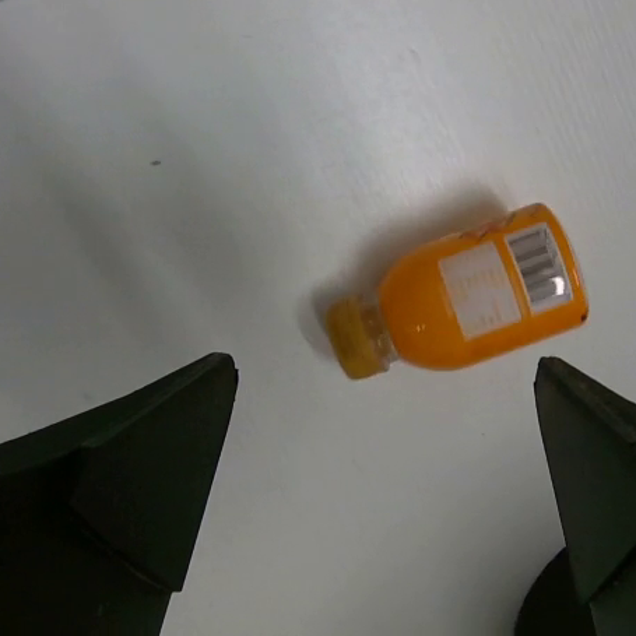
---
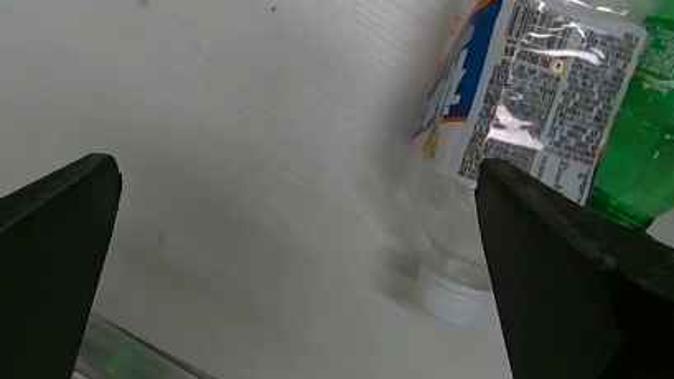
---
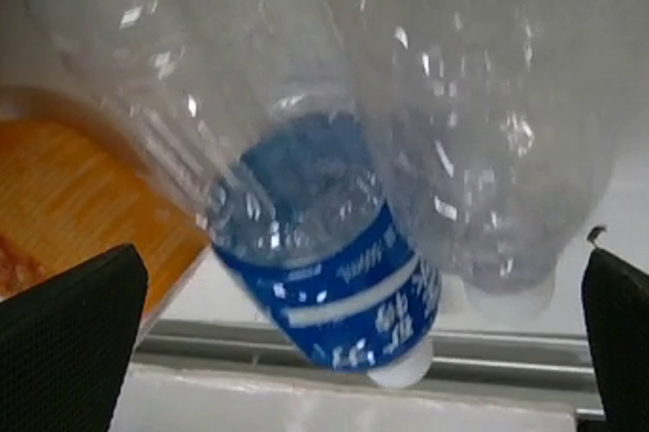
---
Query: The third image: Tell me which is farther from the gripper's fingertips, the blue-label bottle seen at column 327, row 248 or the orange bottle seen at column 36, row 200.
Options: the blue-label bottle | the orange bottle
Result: the orange bottle
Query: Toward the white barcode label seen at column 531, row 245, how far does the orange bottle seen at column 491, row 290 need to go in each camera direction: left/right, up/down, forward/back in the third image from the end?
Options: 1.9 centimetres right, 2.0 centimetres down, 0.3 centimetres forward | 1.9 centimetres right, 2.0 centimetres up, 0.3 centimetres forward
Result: 1.9 centimetres right, 2.0 centimetres up, 0.3 centimetres forward
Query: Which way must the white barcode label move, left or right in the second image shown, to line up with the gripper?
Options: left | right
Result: left
